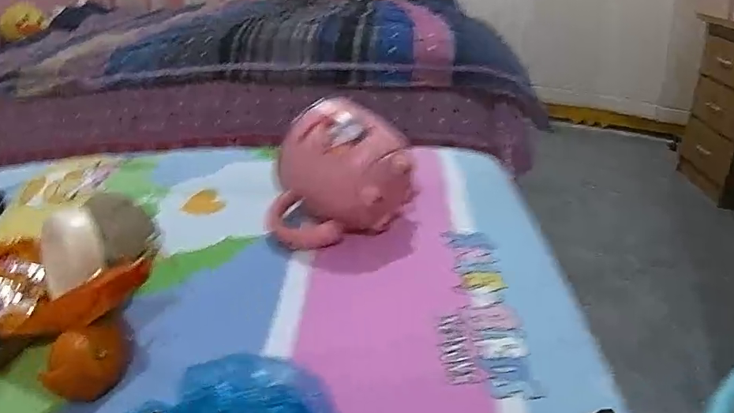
Q: To grasp the pink mug, what opening width is needed?
A: Approximately 9.1 centimeters.
